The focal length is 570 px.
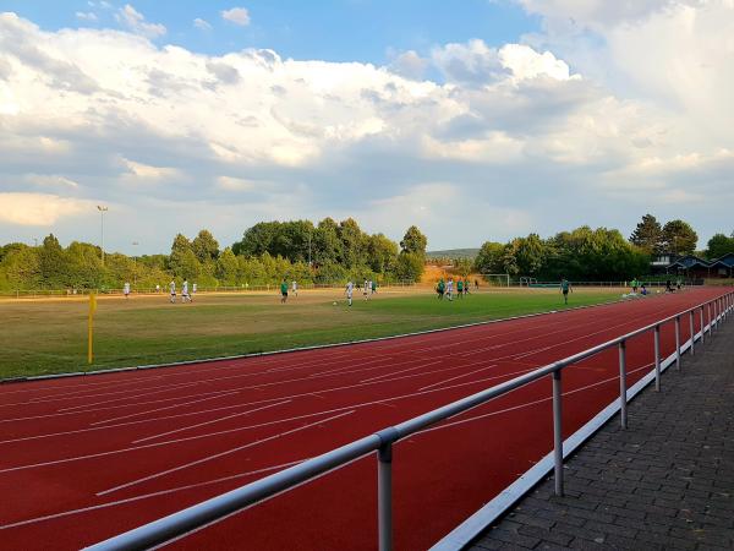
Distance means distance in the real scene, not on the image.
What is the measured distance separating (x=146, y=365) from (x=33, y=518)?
834 centimetres

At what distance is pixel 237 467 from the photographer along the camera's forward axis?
584 centimetres

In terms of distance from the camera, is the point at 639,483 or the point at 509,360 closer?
the point at 639,483

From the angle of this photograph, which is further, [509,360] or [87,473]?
[509,360]

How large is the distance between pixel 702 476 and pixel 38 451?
7001 millimetres

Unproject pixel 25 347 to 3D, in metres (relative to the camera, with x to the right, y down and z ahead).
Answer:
(-9.99, 2.09, 16.59)

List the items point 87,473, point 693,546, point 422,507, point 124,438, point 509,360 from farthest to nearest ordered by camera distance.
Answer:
1. point 509,360
2. point 124,438
3. point 87,473
4. point 422,507
5. point 693,546

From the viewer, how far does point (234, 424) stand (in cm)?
754

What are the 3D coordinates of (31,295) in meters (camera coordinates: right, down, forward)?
(-33.77, 2.03, 57.09)

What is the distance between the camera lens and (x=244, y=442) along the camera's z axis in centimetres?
670

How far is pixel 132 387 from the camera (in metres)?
10.3

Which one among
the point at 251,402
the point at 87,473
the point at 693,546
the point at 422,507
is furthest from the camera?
the point at 251,402

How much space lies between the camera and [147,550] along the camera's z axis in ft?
5.64

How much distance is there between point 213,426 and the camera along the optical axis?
293 inches

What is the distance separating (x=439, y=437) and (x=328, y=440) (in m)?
1.32

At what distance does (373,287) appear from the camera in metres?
64.2

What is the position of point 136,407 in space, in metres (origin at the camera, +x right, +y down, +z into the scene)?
(-3.53, 2.01, 8.70)

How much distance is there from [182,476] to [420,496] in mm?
2373

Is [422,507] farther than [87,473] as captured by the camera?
No

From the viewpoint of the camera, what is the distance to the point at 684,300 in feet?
138

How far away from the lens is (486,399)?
3.83 m

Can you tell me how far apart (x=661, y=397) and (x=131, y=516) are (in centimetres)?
734

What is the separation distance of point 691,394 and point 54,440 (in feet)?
29.2
